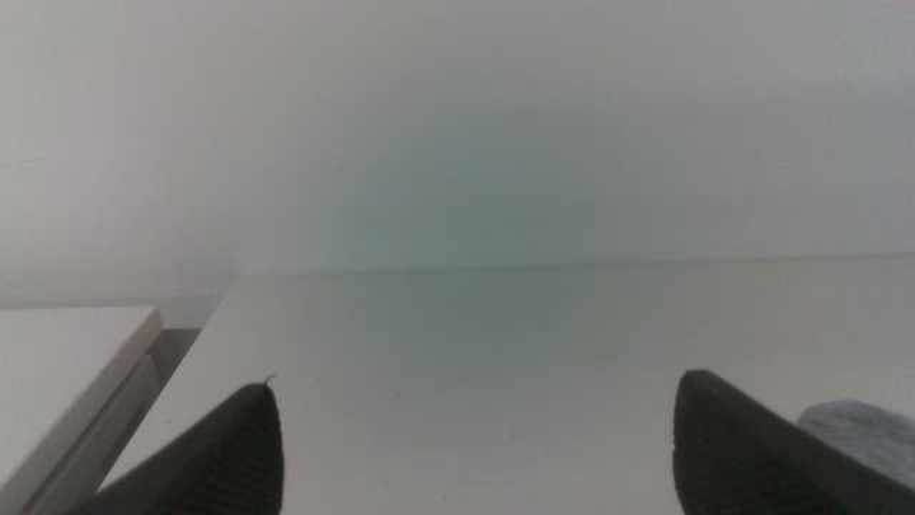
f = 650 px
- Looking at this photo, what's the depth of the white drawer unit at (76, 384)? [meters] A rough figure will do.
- around 0.49 meters
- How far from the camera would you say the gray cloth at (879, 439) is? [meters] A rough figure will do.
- around 0.39 meters
